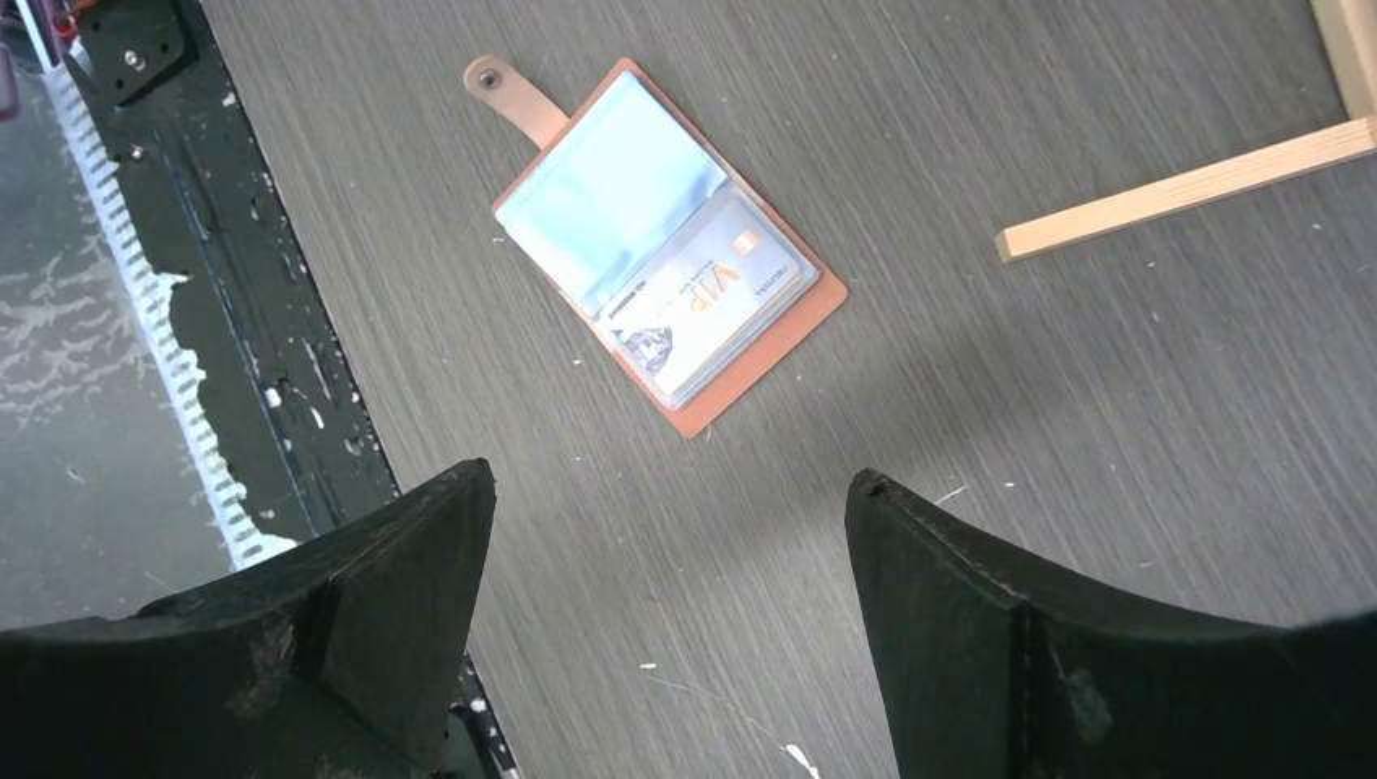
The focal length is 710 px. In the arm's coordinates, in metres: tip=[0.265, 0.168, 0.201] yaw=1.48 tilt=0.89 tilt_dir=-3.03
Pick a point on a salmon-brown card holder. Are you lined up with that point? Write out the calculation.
Salmon-brown card holder: at (690, 276)
Going straight down, the gripper lands at: (767, 434)
Error right in the image ≈ -0.034 m
Error up in the image ≈ 0.073 m
Image right, in the arm's axes = (cos(yaw), sin(yaw)) = (cos(1.48), sin(1.48)) = (0.091, 0.996)
Image up, in the arm's axes = (-sin(yaw), cos(yaw)) = (-0.996, 0.091)
Move = error right · image right + error up · image up = -0.034 · (0.091, 0.996) + 0.073 · (-0.996, 0.091) = (-0.076, -0.027) m
New position = tip + move = (0.265, 0.168) + (-0.076, -0.027) = (0.189, 0.141) m
Distance to move = √((-0.076)² + (-0.027)²) = 0.081 m
Lined up (within 0.02 m)? 0.081 ≥ 0.02, so no
